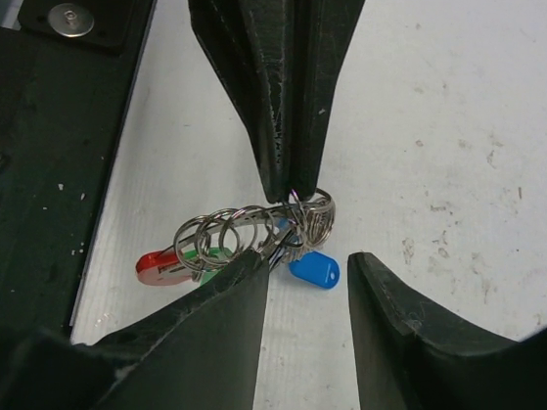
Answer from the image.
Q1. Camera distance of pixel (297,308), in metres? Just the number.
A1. 0.30

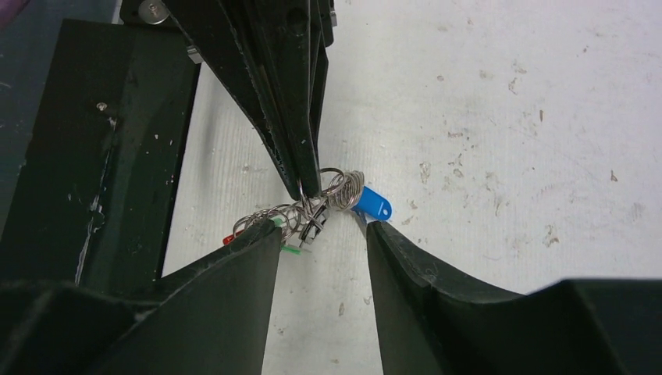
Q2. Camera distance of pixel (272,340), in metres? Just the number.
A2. 0.28

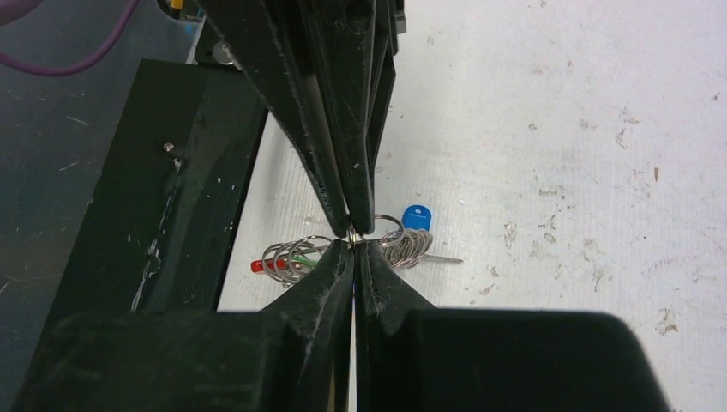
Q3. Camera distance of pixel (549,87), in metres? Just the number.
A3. 0.34

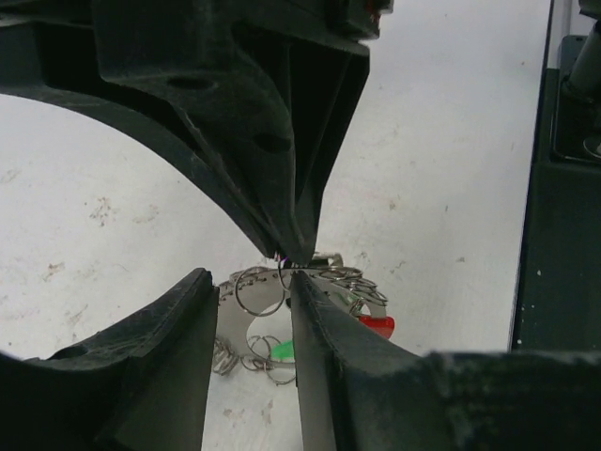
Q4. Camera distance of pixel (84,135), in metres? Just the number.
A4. 0.45

